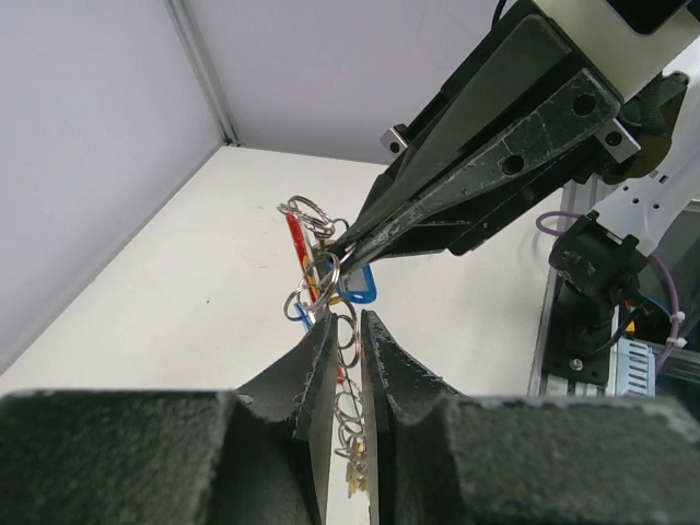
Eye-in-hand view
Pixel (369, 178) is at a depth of 0.796 metres.
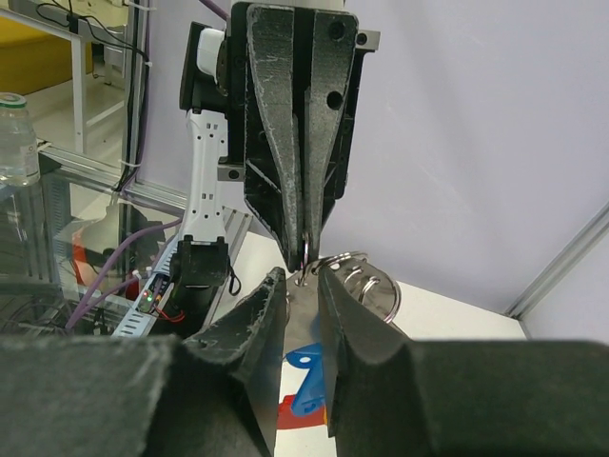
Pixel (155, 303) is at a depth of 0.609 metres.
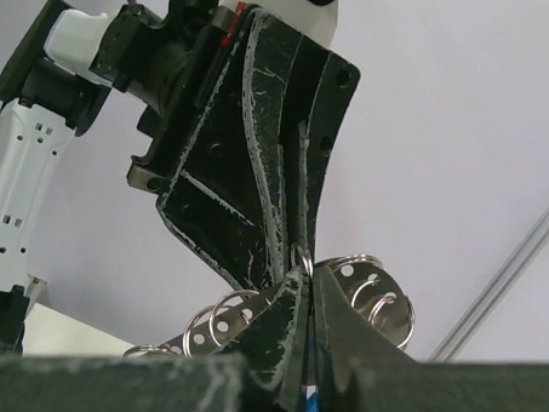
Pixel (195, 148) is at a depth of 0.205 metres.
